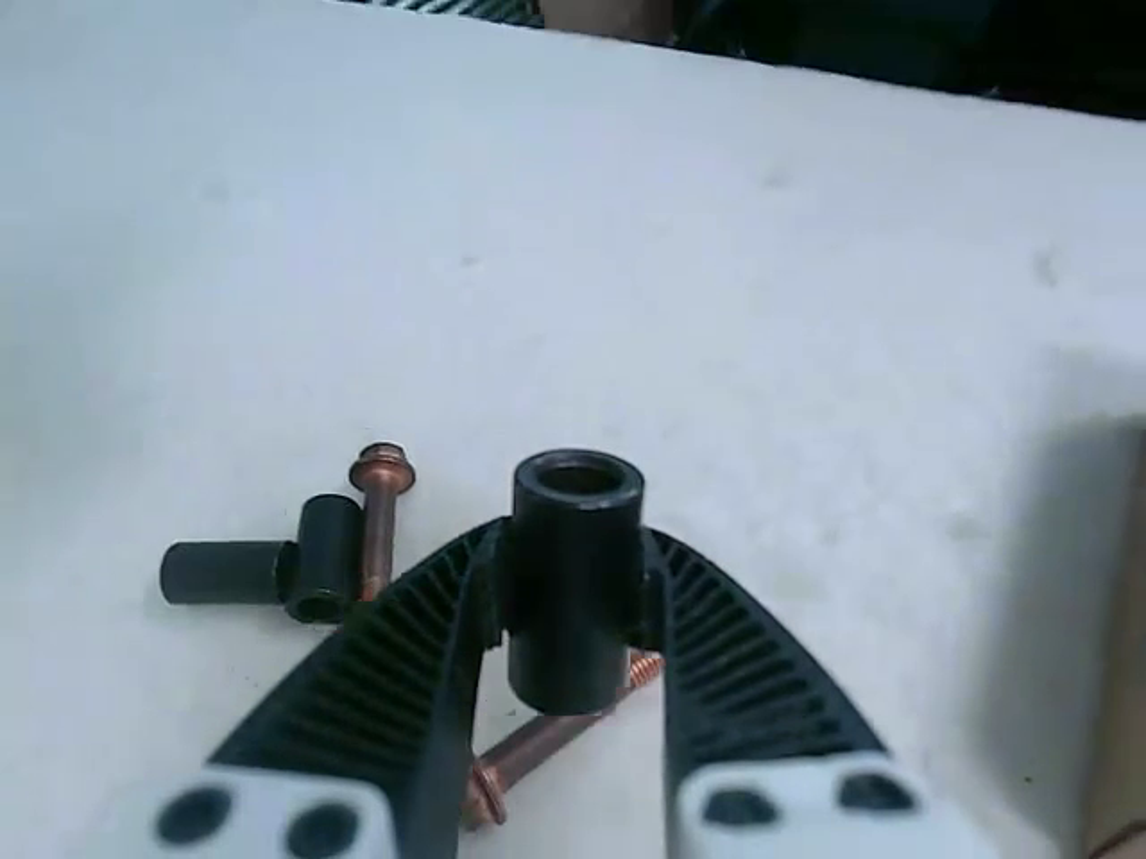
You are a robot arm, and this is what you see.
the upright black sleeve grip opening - 2.1 cm.
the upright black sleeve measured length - 4.2 cm.
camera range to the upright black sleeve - 11.5 cm.
